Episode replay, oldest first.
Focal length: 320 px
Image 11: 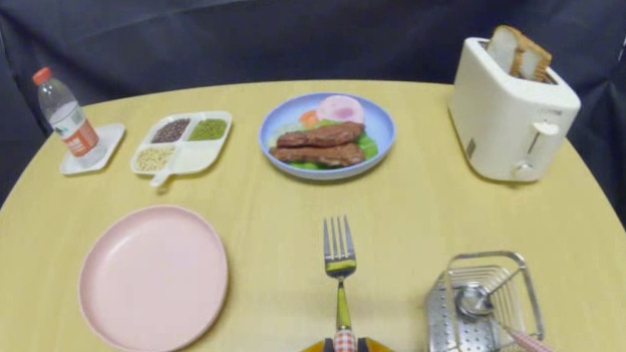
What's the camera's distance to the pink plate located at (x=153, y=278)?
13.0 inches
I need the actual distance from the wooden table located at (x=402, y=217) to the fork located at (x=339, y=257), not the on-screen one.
9.1 inches
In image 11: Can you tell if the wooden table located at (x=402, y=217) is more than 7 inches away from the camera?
Yes
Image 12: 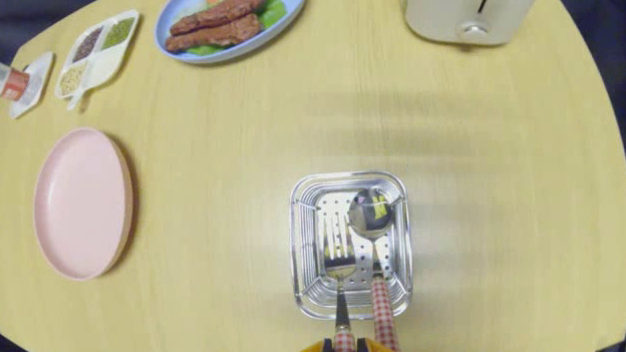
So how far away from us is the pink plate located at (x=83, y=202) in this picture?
13.5 inches
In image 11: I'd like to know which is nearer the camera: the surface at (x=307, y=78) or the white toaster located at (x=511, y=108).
The white toaster located at (x=511, y=108)
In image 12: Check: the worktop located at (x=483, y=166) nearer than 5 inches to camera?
No
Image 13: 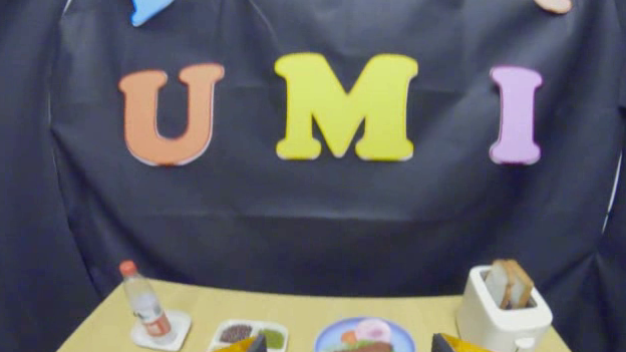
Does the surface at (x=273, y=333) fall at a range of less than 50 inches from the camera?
Yes
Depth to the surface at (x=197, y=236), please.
34.5 inches
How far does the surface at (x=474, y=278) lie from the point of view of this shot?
21.8 inches
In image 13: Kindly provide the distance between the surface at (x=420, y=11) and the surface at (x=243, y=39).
18.9 inches
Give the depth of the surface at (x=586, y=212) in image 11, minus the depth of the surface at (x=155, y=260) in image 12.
1.9 inches
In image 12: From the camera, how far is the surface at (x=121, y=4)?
17.1 inches
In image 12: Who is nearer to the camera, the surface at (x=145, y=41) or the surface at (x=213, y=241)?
The surface at (x=213, y=241)
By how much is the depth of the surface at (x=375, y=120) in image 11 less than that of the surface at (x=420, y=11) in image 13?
8.6 inches
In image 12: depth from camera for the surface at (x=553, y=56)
11.8 inches
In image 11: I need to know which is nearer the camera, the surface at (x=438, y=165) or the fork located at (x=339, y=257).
The fork located at (x=339, y=257)
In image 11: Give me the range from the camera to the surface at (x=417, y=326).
10.9 inches
